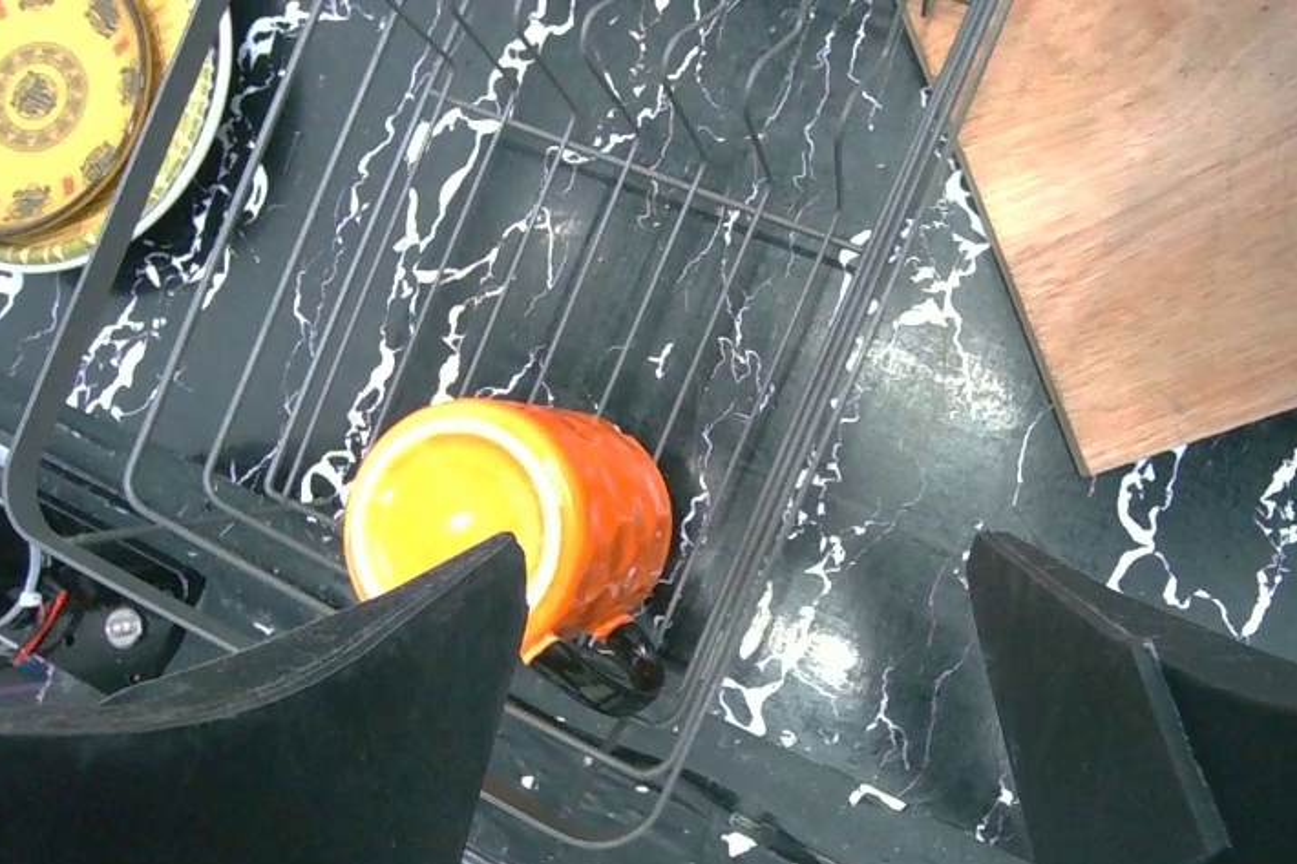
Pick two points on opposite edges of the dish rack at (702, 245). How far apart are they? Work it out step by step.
True span ~ 27.0 cm
Opposite edges: (137, 147), (828, 439)
Span in pixels = sqrt((828 - 137)**2 + (439 - 147)**2) = 750 px
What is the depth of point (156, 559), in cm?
38.2
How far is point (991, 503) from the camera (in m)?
0.323
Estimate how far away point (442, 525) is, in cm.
23.8
